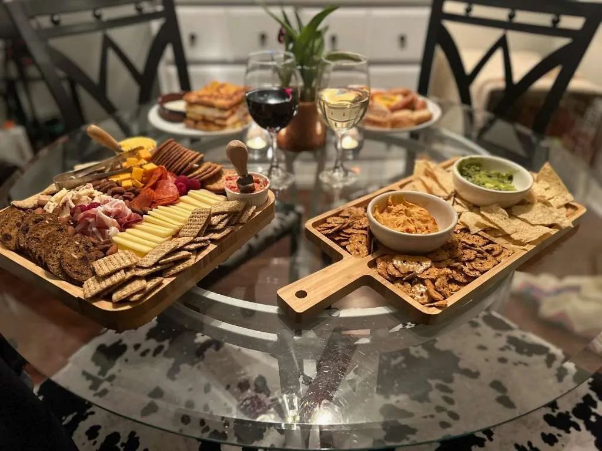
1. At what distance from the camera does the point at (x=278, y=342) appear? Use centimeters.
77 centimetres
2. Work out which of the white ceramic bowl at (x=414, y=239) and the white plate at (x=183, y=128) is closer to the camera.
The white ceramic bowl
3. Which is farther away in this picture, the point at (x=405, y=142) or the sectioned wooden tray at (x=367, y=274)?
The point at (x=405, y=142)
